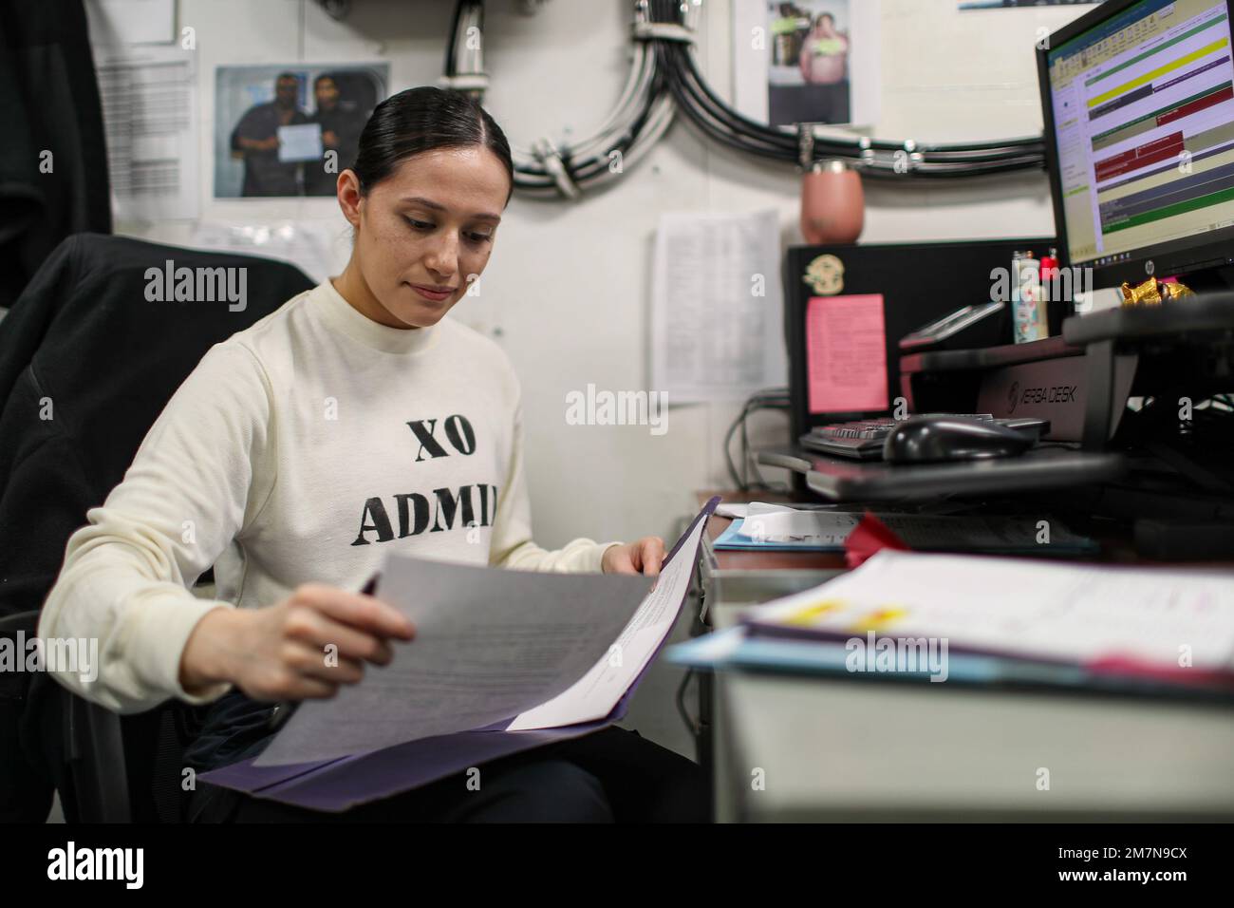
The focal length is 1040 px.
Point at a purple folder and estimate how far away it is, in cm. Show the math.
Location: (412, 755)
Edge pixels: (205, 781), (679, 614)
Size in the image = sqrt((679 - 205)^2 + (781 - 614)^2) = 503 px
True size ≈ 37.0 cm
Depth = focal length * true size / size in the image = 1040 * 37.0 / 503 = 76.5 cm
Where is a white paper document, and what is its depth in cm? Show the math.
Location: (495, 655)
Edge pixels: (254, 763), (687, 584)
Size in the image = sqrt((687 - 254)^2 + (763 - 584)^2) = 469 px
True size ≈ 29.8 cm
Depth = focal length * true size / size in the image = 1040 * 29.8 / 469 = 66.1 cm
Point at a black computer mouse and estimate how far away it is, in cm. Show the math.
Location: (951, 440)
Edge pixels: (883, 444), (1035, 439)
Size in the image = sqrt((1035 - 883)^2 + (444 - 439)^2) = 152 px
True size ≈ 11.4 cm
Depth = focal length * true size / size in the image = 1040 * 11.4 / 152 = 78.0 cm
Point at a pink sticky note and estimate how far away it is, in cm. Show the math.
Location: (846, 353)
Edge pixels: (844, 296), (848, 411)
Size in the image = sqrt((848 - 844)^2 + (411 - 296)^2) = 115 px
True size ≈ 15.4 cm
Depth = focal length * true size / size in the image = 1040 * 15.4 / 115 = 139.3 cm
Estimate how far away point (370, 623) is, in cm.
61.2
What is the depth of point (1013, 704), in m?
0.522
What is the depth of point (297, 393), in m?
0.999
